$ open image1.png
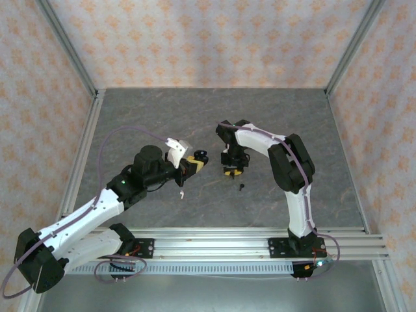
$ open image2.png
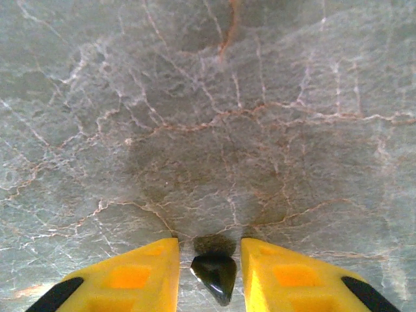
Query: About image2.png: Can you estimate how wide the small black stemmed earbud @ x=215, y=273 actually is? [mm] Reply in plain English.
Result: The small black stemmed earbud @ x=215, y=273: about 16mm.
